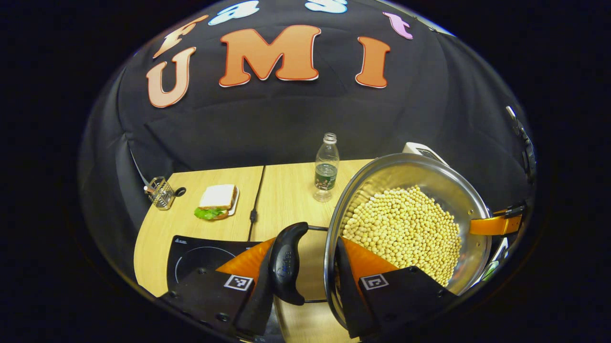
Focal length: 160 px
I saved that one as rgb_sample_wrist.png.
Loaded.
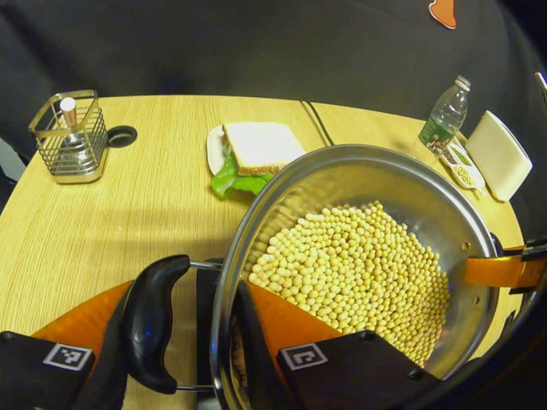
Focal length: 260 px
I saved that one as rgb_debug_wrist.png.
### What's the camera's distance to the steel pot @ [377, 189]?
around 24.2 cm

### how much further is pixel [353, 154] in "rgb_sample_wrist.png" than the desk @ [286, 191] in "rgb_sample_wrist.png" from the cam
around 15.5 cm

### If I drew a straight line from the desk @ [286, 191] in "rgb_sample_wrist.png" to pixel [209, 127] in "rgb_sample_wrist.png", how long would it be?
around 41.8 cm

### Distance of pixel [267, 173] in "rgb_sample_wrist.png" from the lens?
around 55.9 cm

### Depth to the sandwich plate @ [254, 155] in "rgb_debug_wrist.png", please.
around 32.8 cm

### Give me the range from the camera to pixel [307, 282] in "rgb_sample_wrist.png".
around 24.2 cm

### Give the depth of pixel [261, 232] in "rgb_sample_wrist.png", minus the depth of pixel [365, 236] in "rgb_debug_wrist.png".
11.5 cm

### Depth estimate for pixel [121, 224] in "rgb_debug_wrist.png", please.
around 25.3 cm

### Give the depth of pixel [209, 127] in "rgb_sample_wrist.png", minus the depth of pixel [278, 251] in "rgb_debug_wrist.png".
28.9 cm

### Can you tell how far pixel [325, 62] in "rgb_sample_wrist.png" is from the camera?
around 37.1 cm

